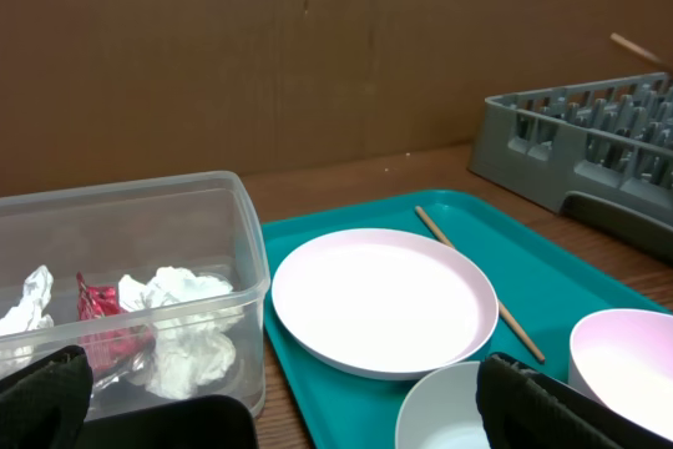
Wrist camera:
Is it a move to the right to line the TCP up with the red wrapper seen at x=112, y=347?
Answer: no
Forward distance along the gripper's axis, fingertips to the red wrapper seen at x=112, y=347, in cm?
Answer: approximately 10.0cm
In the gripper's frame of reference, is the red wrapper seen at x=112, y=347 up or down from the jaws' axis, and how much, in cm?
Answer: down 8.6cm
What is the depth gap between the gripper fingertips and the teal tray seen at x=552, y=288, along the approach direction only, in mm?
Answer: approximately 234mm
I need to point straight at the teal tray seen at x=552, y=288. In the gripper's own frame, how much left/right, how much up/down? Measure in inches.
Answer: right 9.6in; down 5.5in
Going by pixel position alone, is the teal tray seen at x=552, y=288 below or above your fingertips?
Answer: above
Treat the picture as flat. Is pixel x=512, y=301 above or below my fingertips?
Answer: above
